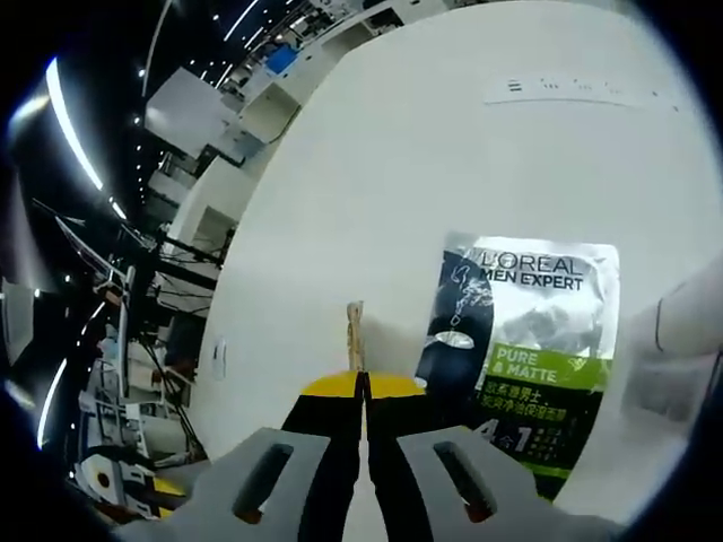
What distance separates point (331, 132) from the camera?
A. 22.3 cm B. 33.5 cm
B.
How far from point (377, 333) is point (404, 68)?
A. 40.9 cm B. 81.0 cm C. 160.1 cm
A.
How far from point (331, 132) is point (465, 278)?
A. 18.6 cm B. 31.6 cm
B.
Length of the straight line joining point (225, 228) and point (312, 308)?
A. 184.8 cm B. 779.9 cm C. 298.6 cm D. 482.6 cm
A.
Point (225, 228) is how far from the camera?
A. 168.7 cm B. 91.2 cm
A.
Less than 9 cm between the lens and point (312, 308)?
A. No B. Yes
A.
